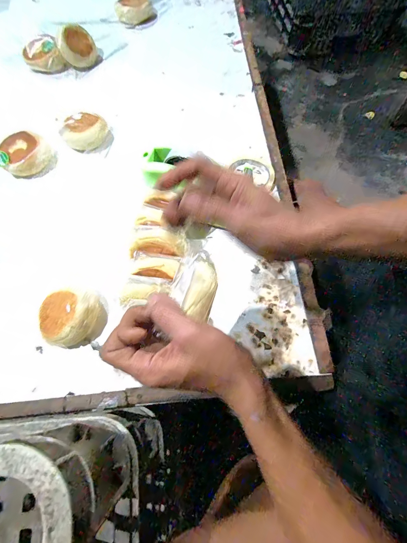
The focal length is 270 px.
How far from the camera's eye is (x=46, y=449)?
253 mm

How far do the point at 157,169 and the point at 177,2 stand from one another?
0.772 metres

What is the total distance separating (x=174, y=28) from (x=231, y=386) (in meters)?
0.939

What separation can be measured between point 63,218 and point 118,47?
1.745ft

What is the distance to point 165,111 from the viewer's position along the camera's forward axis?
2.031 feet

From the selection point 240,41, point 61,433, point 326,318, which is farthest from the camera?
point 240,41

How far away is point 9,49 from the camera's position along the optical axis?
0.744 meters

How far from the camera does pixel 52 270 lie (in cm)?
53.6

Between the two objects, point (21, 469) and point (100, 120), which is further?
point (100, 120)

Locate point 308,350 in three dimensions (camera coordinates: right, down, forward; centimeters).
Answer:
(16.1, 12.0, 41.3)

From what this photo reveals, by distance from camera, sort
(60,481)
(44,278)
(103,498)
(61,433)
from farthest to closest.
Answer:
(44,278) → (61,433) → (103,498) → (60,481)

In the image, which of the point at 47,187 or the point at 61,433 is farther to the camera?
the point at 47,187

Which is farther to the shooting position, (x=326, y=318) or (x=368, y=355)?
(x=326, y=318)

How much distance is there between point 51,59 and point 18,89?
0.105 m

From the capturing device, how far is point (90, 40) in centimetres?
68.0

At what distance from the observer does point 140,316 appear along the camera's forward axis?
239 mm

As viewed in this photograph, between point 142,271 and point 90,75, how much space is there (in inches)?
23.35

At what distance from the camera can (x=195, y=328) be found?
8.61 inches

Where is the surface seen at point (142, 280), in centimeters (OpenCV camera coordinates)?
(-8.6, 1.2, 38.7)

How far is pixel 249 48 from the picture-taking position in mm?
662

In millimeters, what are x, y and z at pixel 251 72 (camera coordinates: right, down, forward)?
(116, -482, 655)

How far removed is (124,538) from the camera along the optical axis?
0.824 ft

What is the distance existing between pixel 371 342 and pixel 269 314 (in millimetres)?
146
